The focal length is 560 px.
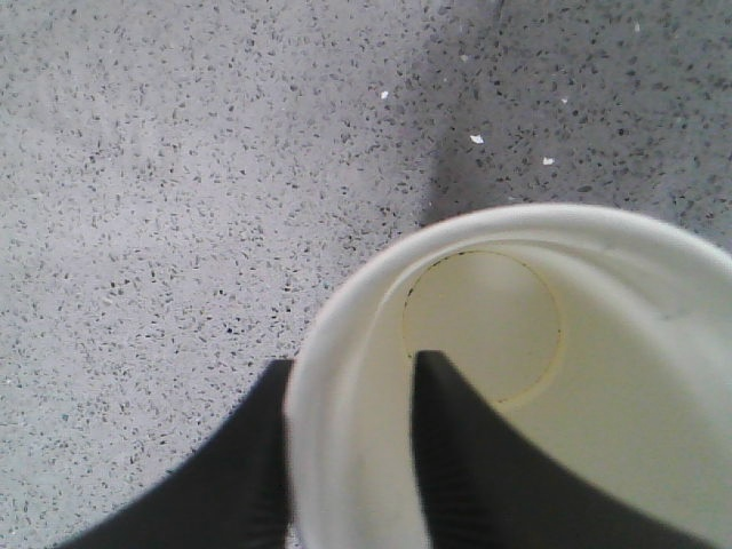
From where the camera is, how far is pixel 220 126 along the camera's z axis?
0.776 feet

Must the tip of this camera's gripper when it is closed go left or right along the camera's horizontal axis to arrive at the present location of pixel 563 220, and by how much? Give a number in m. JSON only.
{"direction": "right", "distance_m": 0.037}

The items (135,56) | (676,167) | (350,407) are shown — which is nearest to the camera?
(350,407)

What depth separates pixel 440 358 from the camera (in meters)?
0.114

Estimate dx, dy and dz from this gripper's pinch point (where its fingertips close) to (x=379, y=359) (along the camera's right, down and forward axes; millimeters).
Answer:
(7, 4, 58)

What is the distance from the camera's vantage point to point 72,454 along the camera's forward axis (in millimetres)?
255

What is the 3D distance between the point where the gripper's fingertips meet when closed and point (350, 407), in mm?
11

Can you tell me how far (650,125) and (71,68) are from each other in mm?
235

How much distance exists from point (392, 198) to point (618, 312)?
101 mm

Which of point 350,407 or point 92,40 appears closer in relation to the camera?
point 350,407

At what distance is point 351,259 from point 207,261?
0.062 m

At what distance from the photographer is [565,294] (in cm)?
19.2

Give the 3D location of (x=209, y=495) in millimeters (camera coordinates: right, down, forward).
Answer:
(-18, 30, 70)

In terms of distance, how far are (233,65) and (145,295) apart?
0.342ft

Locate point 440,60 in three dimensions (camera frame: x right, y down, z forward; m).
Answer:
(0.033, -0.074, 0.220)

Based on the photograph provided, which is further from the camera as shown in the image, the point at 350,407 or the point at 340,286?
the point at 340,286

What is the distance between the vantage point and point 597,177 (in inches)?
8.28

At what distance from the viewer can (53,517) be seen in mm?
258

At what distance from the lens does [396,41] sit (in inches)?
8.77

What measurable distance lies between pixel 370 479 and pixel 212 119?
164 millimetres

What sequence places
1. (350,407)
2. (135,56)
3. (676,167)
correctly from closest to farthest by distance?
(350,407) → (676,167) → (135,56)

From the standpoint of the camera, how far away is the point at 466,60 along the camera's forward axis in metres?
0.218

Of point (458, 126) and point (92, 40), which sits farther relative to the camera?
point (92, 40)

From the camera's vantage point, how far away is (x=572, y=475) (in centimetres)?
7.6

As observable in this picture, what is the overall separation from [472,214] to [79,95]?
8.21 inches

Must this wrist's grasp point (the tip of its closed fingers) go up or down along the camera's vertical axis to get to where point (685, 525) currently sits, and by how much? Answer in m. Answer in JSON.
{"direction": "down", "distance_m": 0.026}

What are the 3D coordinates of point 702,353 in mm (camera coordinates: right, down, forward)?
(71, 21, 118)
